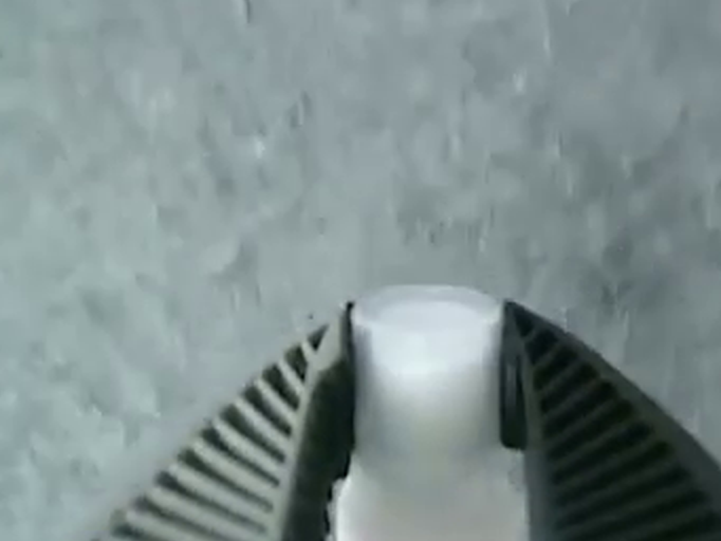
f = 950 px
Which of the grey carpeted table seen at <125, 30> and pixel <28, 478> is at the front, depth-wise?
pixel <28, 478>
How far away from the viewer does pixel <210, 303> sit (inches)? Round it. Leave out the unit.
12
Which one is less deep in the scene, pixel <142, 201> or pixel <715, 256>?
pixel <715, 256>
From where this photo was taken, how far away is pixel <402, 197> (inches)? Round it. Leave out the unit.
12
How far is pixel <193, 364> to the grey carpeted table seen at <125, 30> (inches)? Round it. Leave out the unit.
5
